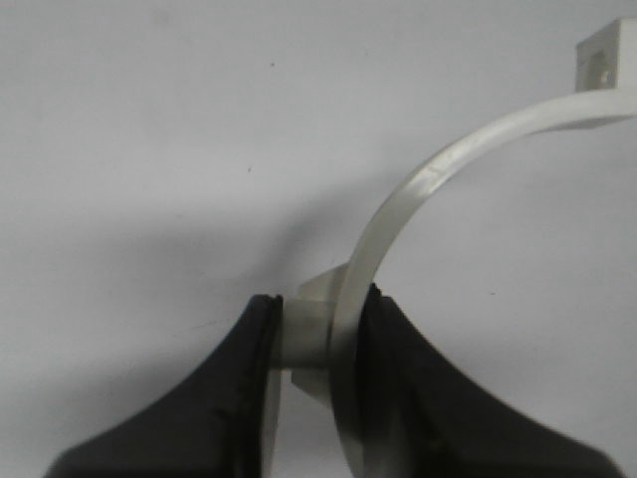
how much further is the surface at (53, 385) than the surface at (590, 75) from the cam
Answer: Looks like 5.9 cm.
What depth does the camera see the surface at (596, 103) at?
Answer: Close to 10.8 cm.
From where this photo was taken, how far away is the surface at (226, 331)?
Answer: Maybe 19.6 cm.
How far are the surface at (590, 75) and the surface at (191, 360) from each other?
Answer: About 16.3 cm, straight-line.
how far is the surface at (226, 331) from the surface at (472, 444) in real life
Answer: Straight line: 14.7 cm.
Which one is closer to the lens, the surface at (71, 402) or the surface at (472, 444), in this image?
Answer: The surface at (472, 444) is nearer the lens.
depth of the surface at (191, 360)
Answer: It's roughly 19.1 cm from the lens.
